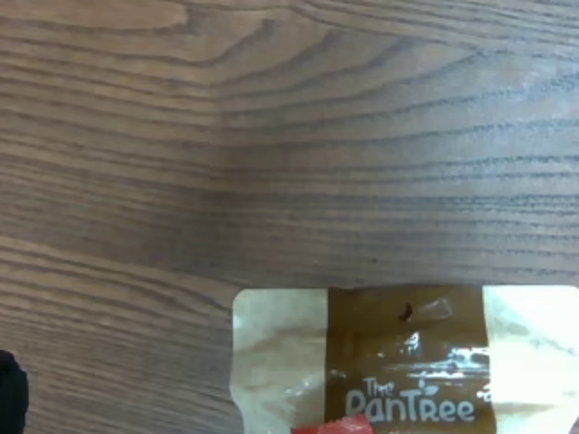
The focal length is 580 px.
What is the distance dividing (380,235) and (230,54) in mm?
107

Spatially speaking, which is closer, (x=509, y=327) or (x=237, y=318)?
(x=509, y=327)

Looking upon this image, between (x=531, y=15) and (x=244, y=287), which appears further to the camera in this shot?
(x=244, y=287)

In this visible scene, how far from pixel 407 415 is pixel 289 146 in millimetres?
126

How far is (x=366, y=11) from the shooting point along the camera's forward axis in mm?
251

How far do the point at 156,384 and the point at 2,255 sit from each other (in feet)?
0.32

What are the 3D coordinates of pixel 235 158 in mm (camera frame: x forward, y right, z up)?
(269, -24, 27)

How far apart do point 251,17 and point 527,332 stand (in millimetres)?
185

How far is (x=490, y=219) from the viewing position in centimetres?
25.2

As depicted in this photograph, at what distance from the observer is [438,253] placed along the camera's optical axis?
0.26 metres

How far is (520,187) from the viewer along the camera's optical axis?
24.8cm

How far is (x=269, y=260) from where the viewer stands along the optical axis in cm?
27.2

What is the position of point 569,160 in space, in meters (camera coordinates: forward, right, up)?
(0.243, 0.121, 0.024)

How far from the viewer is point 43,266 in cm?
29.2

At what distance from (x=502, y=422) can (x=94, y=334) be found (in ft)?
0.63

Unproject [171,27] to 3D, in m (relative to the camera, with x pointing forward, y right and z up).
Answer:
(0.267, -0.054, 0.087)

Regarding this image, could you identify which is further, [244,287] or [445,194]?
[244,287]

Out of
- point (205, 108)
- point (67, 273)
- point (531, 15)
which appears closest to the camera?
point (531, 15)

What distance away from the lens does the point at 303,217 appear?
267 millimetres

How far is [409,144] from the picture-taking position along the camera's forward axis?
0.26 meters

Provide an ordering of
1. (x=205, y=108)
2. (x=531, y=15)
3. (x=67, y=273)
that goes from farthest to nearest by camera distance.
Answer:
(x=67, y=273), (x=205, y=108), (x=531, y=15)

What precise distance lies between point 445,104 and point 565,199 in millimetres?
67

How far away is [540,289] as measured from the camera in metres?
0.25
